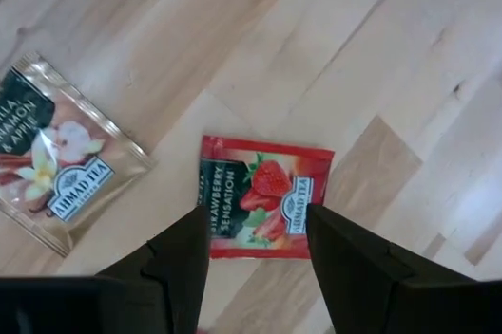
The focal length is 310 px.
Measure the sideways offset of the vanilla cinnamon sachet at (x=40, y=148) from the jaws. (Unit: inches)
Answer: Left 4in.
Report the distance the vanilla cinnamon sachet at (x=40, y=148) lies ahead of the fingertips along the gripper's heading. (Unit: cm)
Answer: About 4cm.
